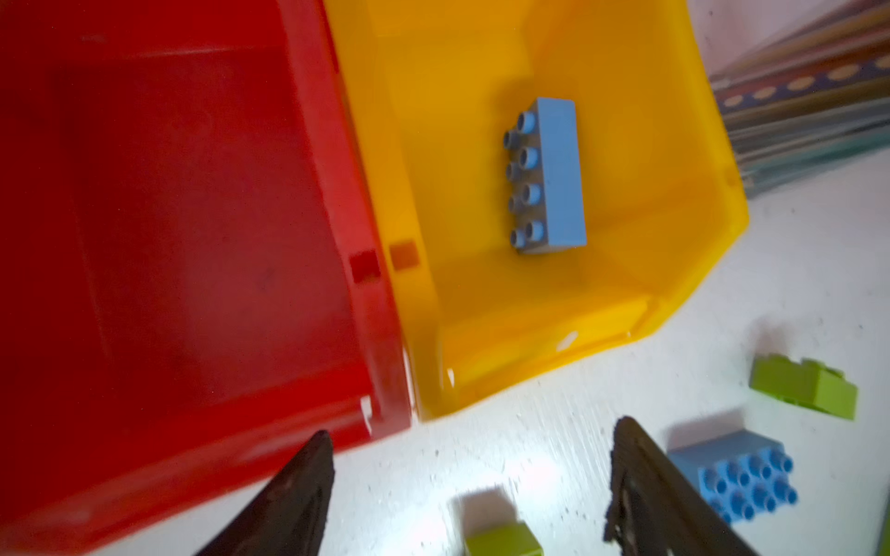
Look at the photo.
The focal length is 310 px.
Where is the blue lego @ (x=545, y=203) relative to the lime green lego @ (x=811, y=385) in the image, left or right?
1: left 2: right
1

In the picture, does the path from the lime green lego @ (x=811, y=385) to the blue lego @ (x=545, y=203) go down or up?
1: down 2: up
2

